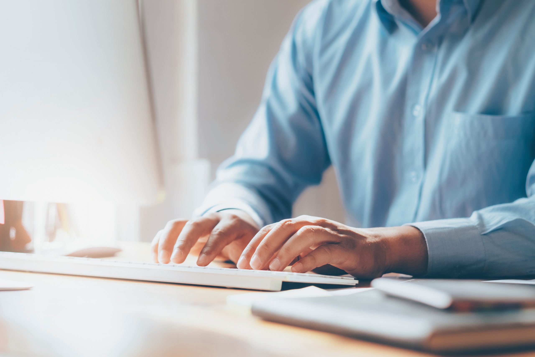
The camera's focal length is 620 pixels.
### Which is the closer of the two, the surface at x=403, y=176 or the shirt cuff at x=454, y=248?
The shirt cuff at x=454, y=248

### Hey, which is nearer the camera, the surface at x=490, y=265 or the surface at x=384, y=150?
The surface at x=490, y=265

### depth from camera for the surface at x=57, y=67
0.740 m

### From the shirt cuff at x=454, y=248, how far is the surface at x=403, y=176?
0.361 m

